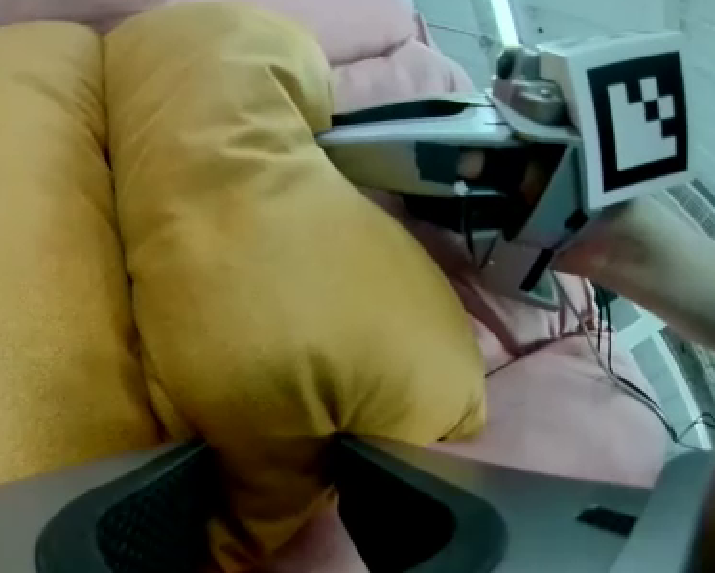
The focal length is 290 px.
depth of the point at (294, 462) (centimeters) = 8.7
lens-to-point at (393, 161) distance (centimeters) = 13.3
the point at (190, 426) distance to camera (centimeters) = 7.9
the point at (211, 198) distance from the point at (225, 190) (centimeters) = 0.5
